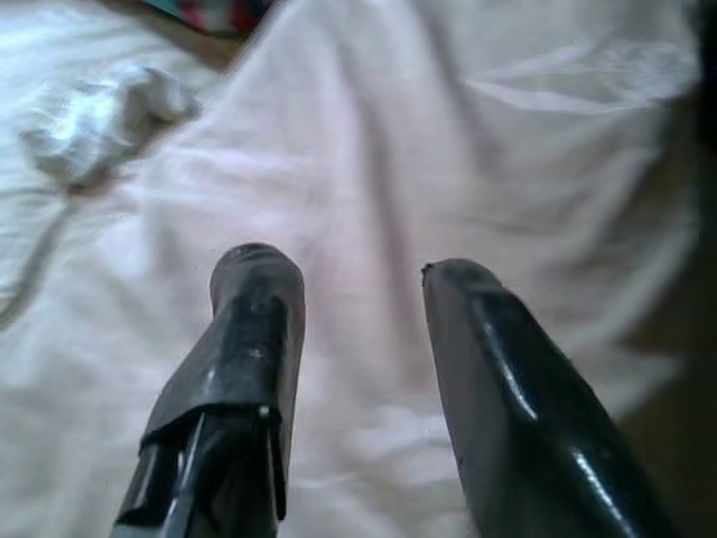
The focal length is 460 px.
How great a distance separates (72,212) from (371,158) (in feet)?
1.218

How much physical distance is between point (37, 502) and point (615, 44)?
1.276 feet

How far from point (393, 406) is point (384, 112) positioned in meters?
0.189

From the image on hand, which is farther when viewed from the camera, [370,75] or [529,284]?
[370,75]

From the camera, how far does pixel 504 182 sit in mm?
230

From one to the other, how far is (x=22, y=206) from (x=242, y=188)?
1.178ft

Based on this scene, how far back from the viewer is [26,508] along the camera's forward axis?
0.192 m

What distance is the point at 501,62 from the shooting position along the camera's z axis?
28.8cm

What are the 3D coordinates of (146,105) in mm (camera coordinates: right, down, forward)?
(-235, -177, 493)

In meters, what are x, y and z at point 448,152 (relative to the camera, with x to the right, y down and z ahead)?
(0.051, -0.063, 0.251)

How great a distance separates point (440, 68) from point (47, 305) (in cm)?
28.6

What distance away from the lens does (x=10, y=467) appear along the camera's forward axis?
204mm

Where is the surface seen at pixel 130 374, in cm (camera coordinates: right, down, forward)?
(-11.1, 5.3, 21.7)

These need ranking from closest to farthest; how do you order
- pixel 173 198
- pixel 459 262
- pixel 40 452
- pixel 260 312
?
pixel 260 312 → pixel 459 262 → pixel 40 452 → pixel 173 198

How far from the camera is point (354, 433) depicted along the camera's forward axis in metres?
0.174

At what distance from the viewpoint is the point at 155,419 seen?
60 mm

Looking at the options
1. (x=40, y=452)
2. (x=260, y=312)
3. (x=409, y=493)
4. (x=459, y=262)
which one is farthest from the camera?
(x=40, y=452)

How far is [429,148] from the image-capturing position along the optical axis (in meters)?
0.257

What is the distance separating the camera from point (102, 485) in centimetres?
18.9

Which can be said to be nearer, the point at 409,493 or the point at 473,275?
the point at 473,275

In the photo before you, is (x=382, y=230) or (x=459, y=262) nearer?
(x=459, y=262)

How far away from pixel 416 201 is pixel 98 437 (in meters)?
0.189

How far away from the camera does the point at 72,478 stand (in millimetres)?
195
